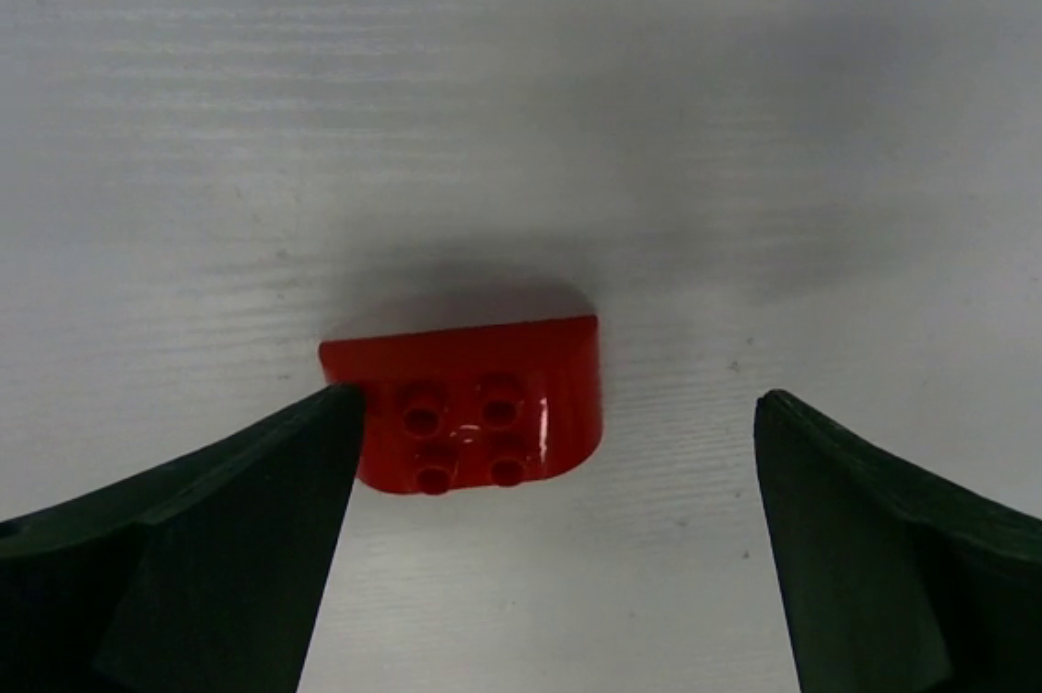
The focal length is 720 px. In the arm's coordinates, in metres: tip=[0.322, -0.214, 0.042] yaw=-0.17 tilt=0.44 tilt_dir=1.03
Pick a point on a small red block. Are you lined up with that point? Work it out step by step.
Small red block: pixel (487, 406)
Going straight down, the gripper lands at: (551, 394)
Offset right in the picture ~ -0.014 m
Offset up in the picture ~ -0.001 m
Picture right, in the arm's axes = (cos(yaw), sin(yaw)) = (cos(-0.17), sin(-0.17)) = (0.986, -0.169)
Picture up, in the arm's axes = (-sin(yaw), cos(yaw)) = (0.169, 0.986)
Move = offset right * picture right + offset up * picture up = -0.014 * (0.986, -0.169) + (-0.001) * (0.169, 0.986) = (-0.014, 0.001) m
Target = tip + move = (0.322, -0.214) + (-0.014, 0.001) = (0.308, -0.213) m
Distance to move = sqrt((-0.014)**2 + 0.001**2) = 0.014 m
Lined up (within 0.02 m)? 0.014 < 0.02, so yes
